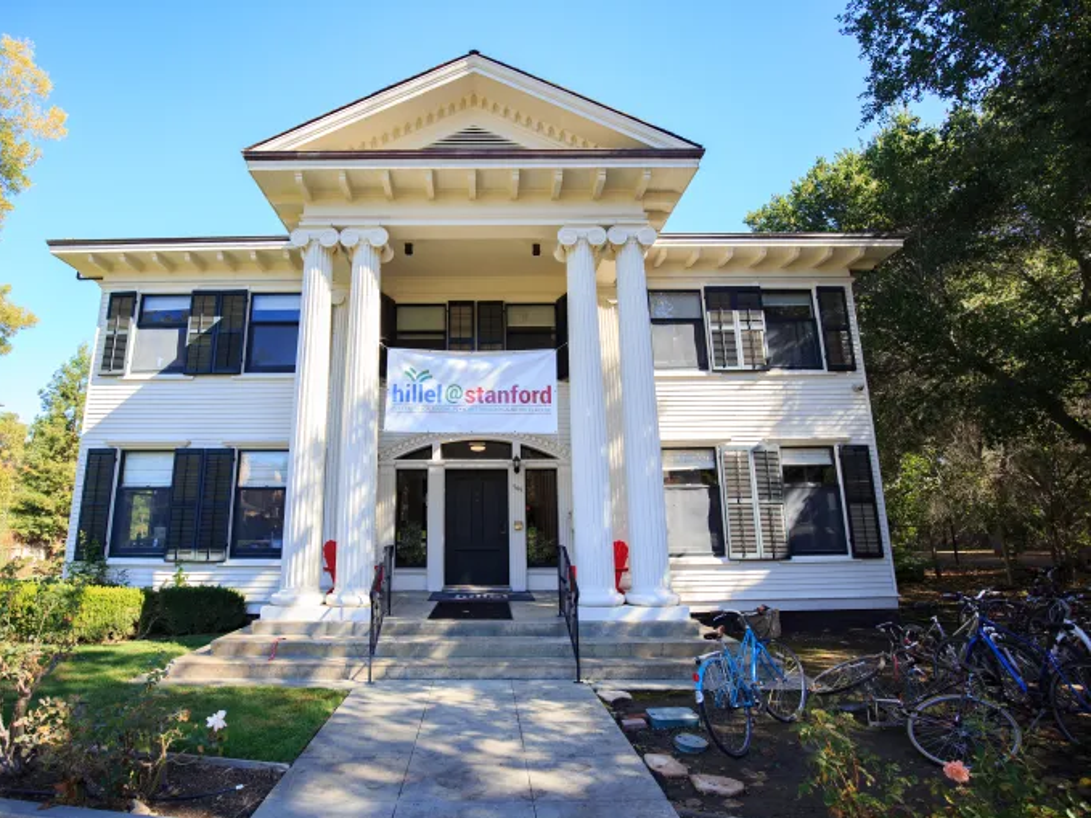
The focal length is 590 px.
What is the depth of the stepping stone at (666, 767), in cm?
458.2
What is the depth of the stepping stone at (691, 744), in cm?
495.3
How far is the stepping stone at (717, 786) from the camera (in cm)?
419.5
